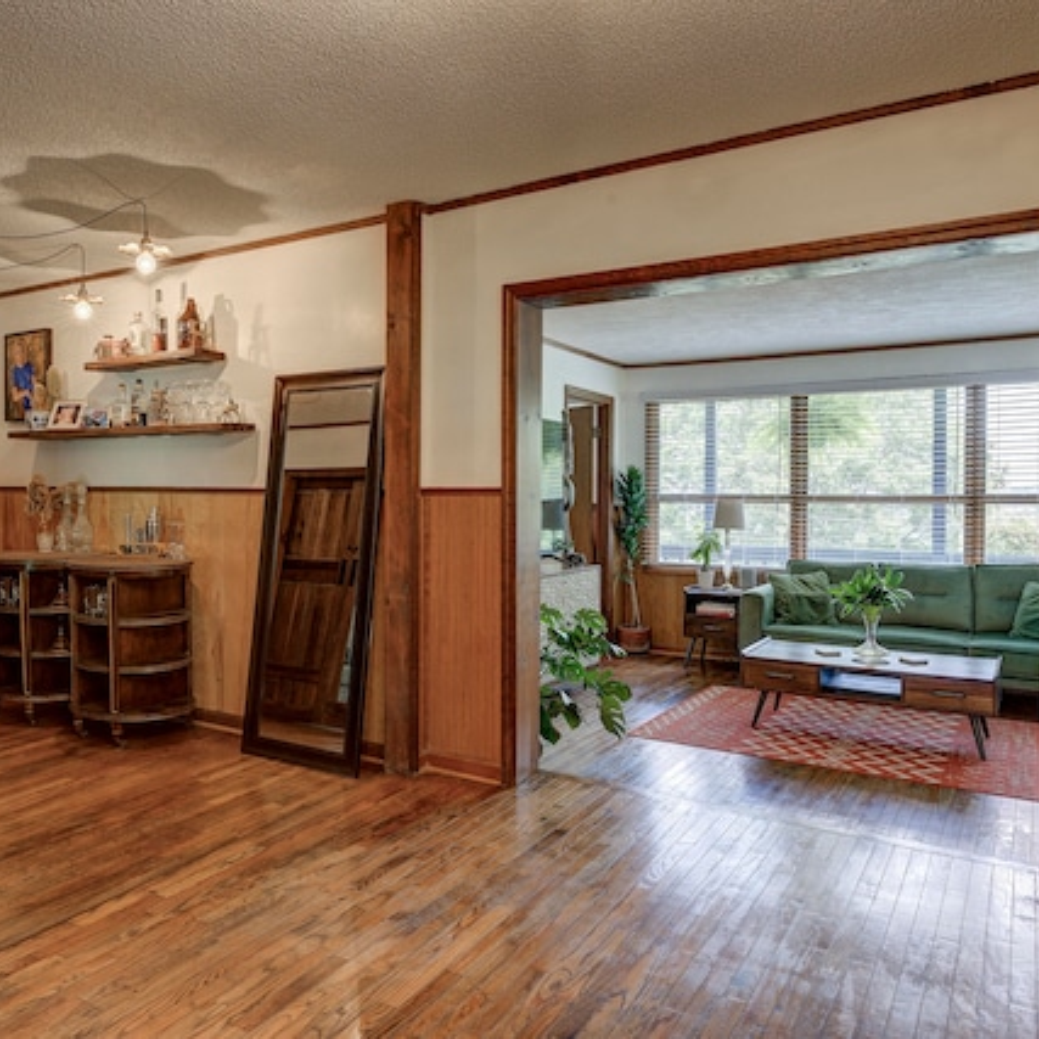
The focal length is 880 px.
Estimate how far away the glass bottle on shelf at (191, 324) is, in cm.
480.1
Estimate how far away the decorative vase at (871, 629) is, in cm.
516.0
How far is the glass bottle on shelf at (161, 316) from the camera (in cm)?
494.1
